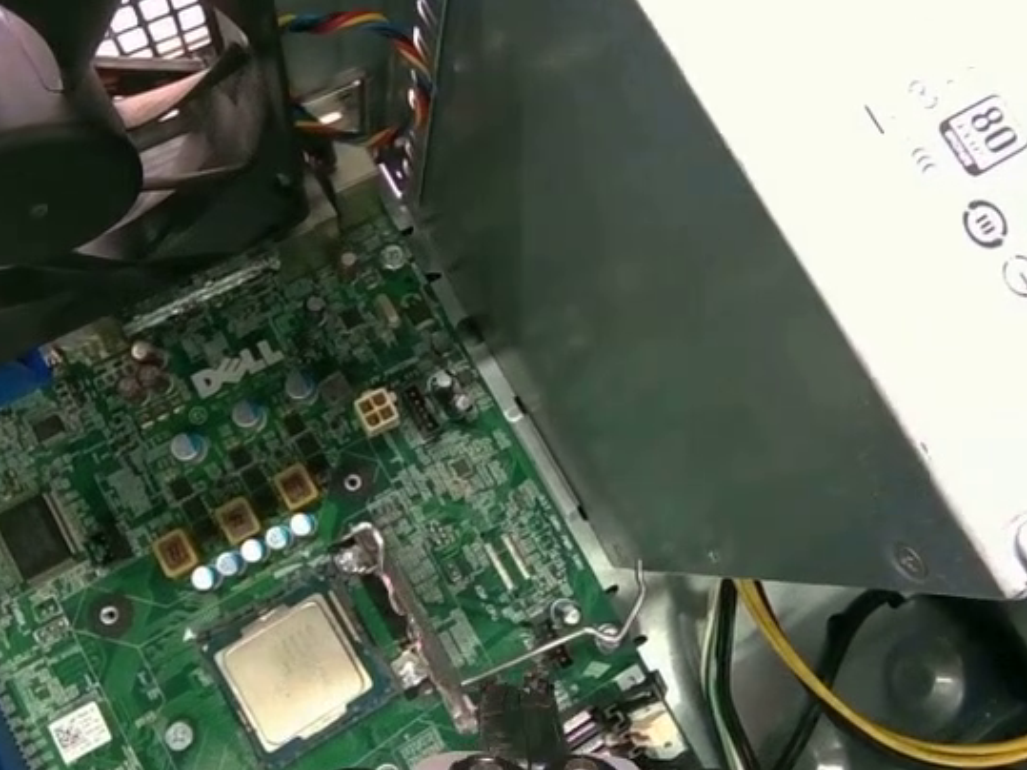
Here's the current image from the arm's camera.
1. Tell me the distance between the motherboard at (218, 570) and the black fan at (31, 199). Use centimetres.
11.7 cm.
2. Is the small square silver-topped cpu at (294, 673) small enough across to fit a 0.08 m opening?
Yes.
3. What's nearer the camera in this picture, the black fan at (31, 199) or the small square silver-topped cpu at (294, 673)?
The black fan.
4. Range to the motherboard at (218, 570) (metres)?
0.210 m.
